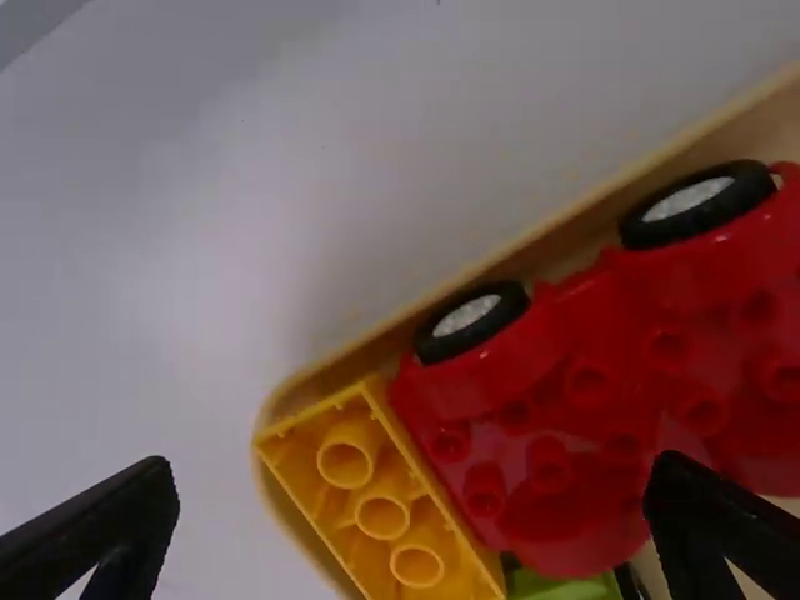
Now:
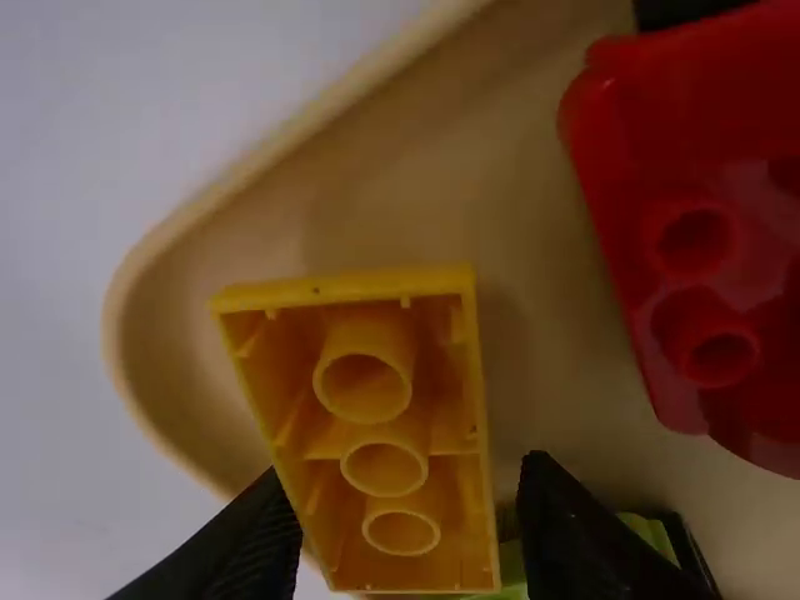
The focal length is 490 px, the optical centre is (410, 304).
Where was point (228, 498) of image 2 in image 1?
[309, 557]
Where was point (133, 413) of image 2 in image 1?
[258, 487]
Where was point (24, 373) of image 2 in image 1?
[171, 460]
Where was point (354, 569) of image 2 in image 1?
out of view
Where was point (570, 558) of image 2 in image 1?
on the gripper
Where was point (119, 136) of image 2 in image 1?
[275, 314]
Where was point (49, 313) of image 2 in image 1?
[202, 418]
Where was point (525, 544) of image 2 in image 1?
on the gripper
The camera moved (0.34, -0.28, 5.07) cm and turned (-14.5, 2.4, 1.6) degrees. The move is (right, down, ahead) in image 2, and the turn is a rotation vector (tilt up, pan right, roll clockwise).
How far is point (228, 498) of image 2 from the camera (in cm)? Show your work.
Match in image 1: (309, 557)
Lens distortion: small
Without the rotation = (309, 557) rotated by (14.5, -2.4, -1.6) degrees = (302, 420)
Shift in y = 420 - 498 = -78 px
Pixels from centre = 420 - 304 = 116 px
Depth = (focal length * move down - pixels from centre * move ahead) / shift = (490 * (-0.28) - 116 * 5.07) / (-78) = (-137.2 - 588.12) / (-78) = -725.32 / (-78) = 9.3 cm
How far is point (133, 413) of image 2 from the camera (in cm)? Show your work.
Match in image 1: (258, 487)
Lens distortion: small
Without the rotation = (258, 487) rotated by (14.5, -2.4, -1.6) degrees = (248, 361)
Shift in x = 248 - 133 = 115 px
Pixels from centre = 248 - 410 = -162 px
Depth = (focal length * move right - pixels from centre * move ahead) / shift = (490 * 0.34 - (-162) * 5.07) / 115 = (166.6 - (-821.34)) / 115 = 987.94 / 115 = 8.6 cm
